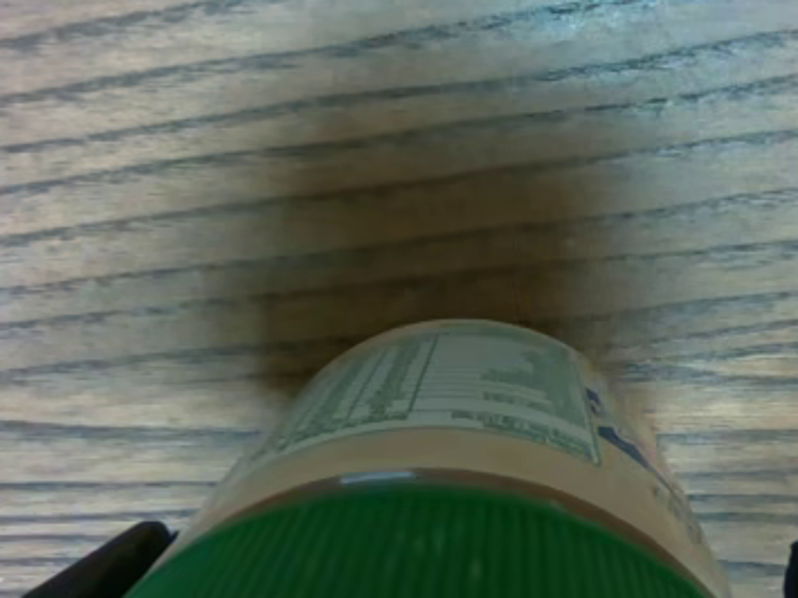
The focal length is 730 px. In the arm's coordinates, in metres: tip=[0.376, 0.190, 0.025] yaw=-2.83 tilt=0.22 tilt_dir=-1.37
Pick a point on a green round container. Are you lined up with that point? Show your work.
Green round container: pixel (439, 551)
Going straight down, the gripper lands at: (501, 464)
Offset right in the image ≈ -0.007 m
Offset up in the image ≈ 0.022 m, after correcting for the viewing angle (in raw pixels, the point is below the landing spot)
Image right, in the arm's axes = (cos(yaw), sin(yaw)) = (cos(-2.83), sin(-2.83)) = (-0.952, -0.307)
Image up, in the arm's axes = (-sin(yaw), cos(yaw)) = (0.307, -0.952)
Move = offset right × image right + offset up × image up = -0.007 × (-0.952, -0.307) + 0.022 × (0.307, -0.952) = (0.013, -0.019) m
New position = tip + move = (0.376, 0.190) + (0.013, -0.019) = (0.389, 0.171) m
Length of the move = √(0.013² + (-0.019)²) = 0.023 m
Lined up (within 0.02 m)? 0.023 ≥ 0.02, so no
